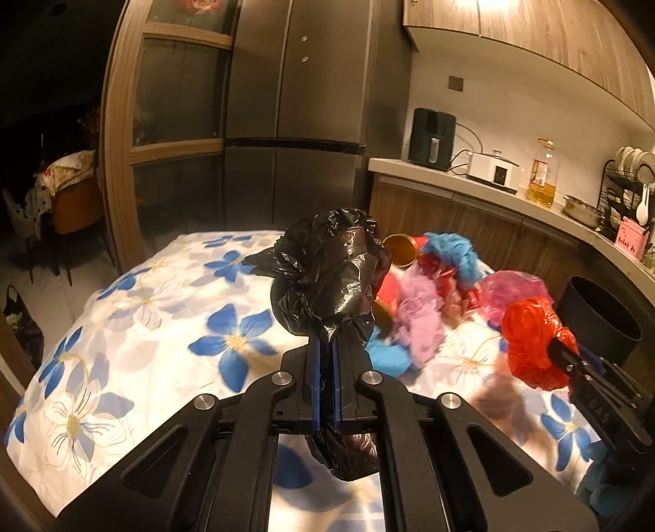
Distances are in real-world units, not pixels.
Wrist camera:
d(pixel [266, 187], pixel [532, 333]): 108.0 cm.
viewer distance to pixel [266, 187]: 105.4 cm.
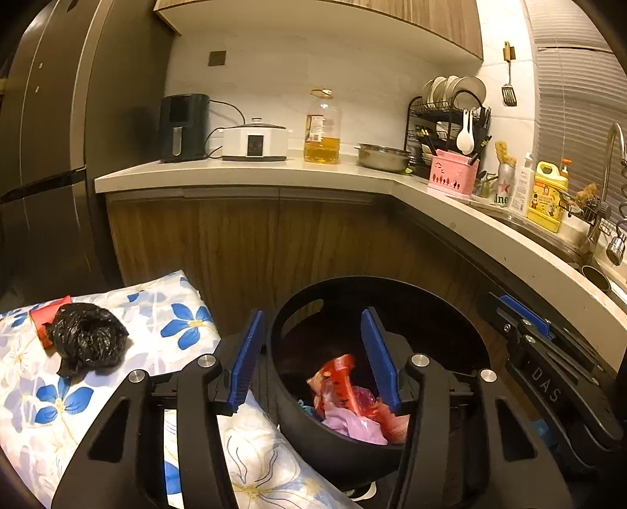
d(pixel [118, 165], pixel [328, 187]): 80.3 cm.
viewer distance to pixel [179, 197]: 63.8 cm.
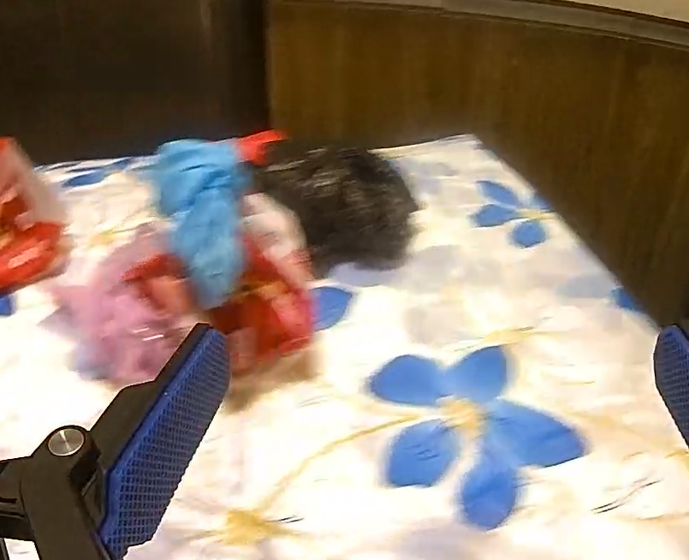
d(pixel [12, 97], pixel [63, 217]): 98.3 cm.
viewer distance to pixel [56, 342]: 26.8 cm.
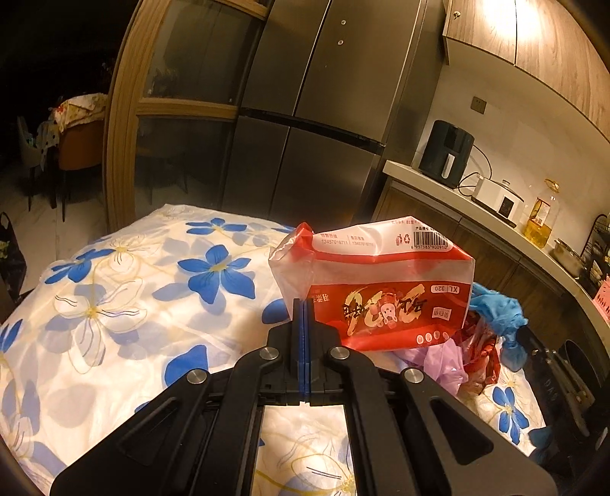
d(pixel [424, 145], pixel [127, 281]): 146.3 cm.
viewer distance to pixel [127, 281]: 19.5 cm.
